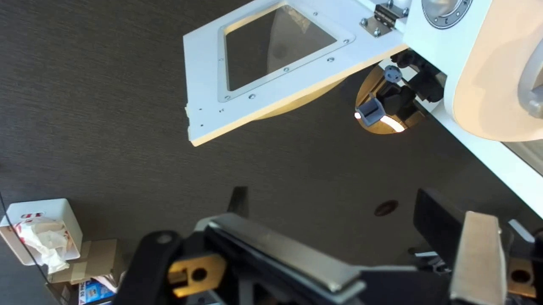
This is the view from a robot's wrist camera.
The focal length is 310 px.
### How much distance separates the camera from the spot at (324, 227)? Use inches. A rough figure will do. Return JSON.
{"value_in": 107}

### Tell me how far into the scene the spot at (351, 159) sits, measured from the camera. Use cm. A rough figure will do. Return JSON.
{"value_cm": 217}

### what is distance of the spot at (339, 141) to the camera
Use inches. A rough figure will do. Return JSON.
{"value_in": 80}

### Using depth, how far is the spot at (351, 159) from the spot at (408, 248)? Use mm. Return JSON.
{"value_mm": 1906}

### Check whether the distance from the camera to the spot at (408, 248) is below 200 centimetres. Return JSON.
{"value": false}

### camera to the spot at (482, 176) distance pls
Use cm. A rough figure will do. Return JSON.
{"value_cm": 276}

